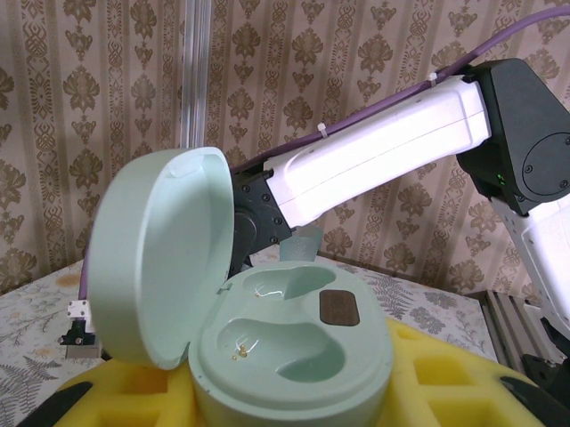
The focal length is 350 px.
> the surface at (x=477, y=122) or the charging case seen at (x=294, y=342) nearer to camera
the charging case seen at (x=294, y=342)
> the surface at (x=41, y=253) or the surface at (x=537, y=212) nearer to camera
the surface at (x=537, y=212)
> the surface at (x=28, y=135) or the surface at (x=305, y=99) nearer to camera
the surface at (x=28, y=135)
